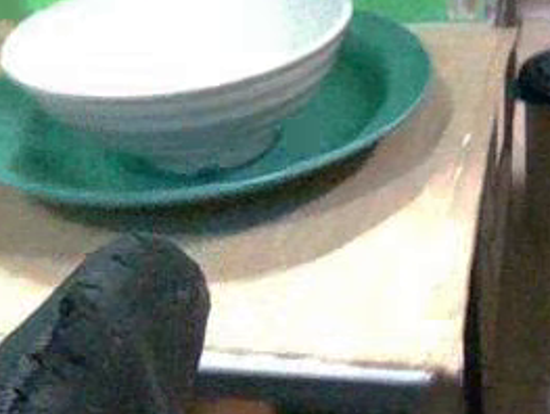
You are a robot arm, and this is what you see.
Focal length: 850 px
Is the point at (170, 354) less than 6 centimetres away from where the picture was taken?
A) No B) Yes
A
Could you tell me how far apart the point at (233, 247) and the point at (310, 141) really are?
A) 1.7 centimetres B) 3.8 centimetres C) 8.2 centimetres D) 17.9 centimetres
C
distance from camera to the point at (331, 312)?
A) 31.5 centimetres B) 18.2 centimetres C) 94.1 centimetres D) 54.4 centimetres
A
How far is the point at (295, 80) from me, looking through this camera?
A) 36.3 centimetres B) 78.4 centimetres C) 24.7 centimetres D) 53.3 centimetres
A
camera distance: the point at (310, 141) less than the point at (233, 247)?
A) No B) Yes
A
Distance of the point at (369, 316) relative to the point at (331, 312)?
1.4 centimetres
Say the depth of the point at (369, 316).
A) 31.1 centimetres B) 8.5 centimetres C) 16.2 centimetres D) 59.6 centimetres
A
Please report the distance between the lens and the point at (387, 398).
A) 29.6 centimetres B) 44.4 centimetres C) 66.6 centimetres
A
